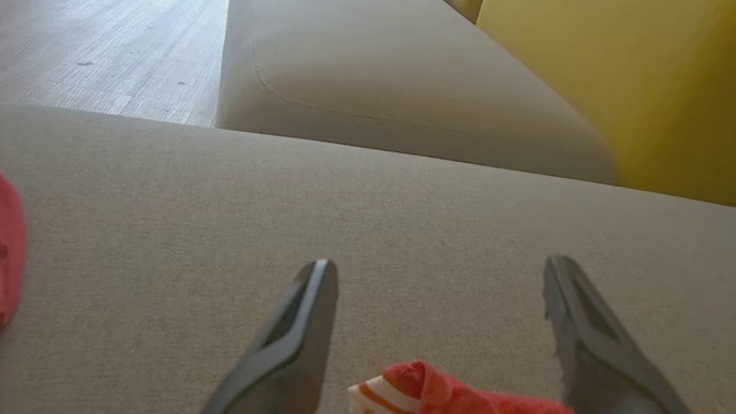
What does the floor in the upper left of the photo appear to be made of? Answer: Wood or wood-effect planks
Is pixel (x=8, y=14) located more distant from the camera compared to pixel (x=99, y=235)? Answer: yes
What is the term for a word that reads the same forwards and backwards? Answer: Such a word is called a palindrome.
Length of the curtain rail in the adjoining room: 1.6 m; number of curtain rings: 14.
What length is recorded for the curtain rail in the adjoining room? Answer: The recorded length of the curtain rail is 1.6 m.
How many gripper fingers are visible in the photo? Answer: Two fingers
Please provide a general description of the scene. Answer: The photo looks across grey-beige upholstered seating, with a yellow surface in the upper right and part of a floor in the upper left. A red item with a white and orange striped part lies at the bottom, between parts of a dark gripper. Another reddish item is partly visible at the left edge.
